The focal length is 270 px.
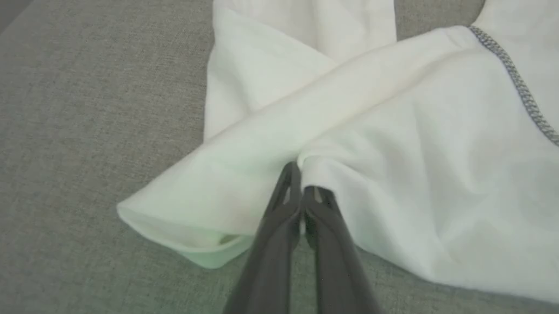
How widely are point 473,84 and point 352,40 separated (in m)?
0.063

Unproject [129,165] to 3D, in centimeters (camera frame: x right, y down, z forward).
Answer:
(-6.9, 0.4, 12.5)

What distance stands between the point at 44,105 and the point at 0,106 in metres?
0.030

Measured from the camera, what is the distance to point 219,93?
136 millimetres

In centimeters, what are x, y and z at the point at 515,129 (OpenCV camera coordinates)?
(11.2, -1.3, 11.8)

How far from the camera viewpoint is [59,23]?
174 mm

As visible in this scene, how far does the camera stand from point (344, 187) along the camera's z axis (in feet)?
0.356

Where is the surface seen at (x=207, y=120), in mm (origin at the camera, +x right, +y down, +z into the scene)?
(-35, -18, 131)

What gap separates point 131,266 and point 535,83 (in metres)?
0.212

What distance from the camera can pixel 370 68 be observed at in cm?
12.6

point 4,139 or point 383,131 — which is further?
point 4,139

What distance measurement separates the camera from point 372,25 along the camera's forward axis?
0.147 meters

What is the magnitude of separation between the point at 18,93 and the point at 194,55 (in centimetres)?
10.2

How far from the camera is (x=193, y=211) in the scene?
113mm

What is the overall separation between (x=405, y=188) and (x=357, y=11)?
0.109 m

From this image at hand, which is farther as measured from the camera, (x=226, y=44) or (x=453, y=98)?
(x=226, y=44)

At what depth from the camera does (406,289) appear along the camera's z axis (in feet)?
0.341

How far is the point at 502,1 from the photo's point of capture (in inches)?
6.12

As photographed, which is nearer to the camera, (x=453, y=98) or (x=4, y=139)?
(x=453, y=98)

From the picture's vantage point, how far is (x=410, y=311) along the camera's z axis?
99mm

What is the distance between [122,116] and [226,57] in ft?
0.199
